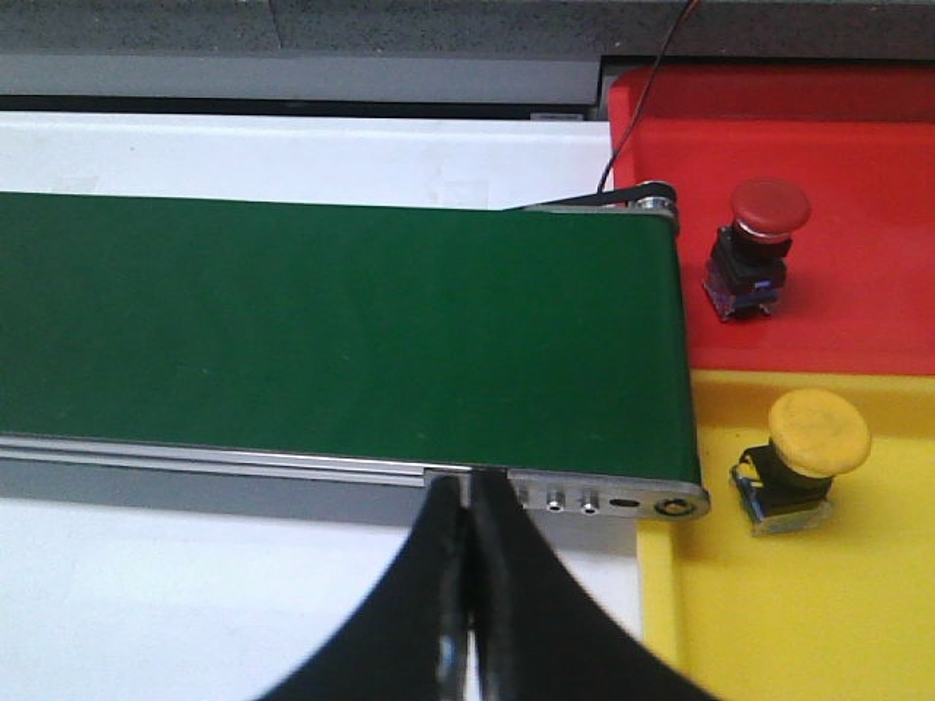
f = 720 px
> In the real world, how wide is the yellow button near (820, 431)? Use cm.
about 3.6 centimeters
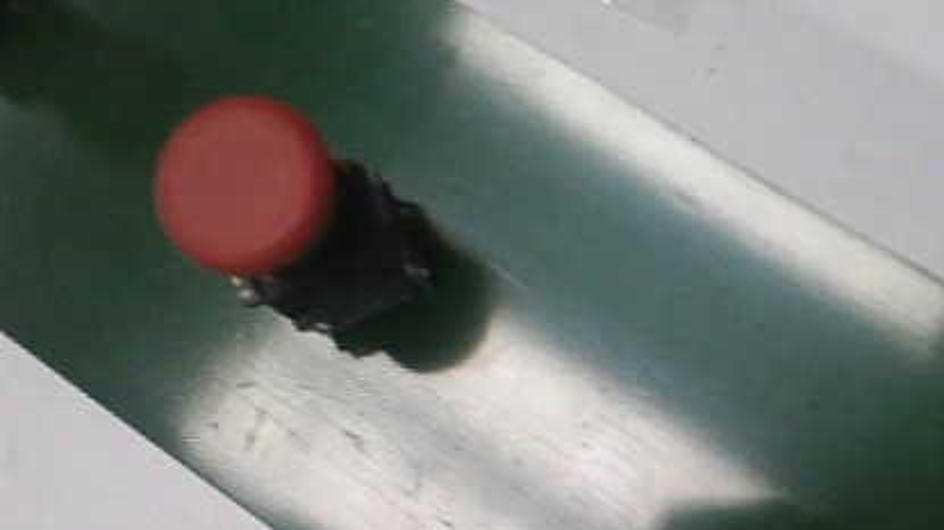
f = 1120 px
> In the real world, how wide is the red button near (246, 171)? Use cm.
about 3.5 centimeters
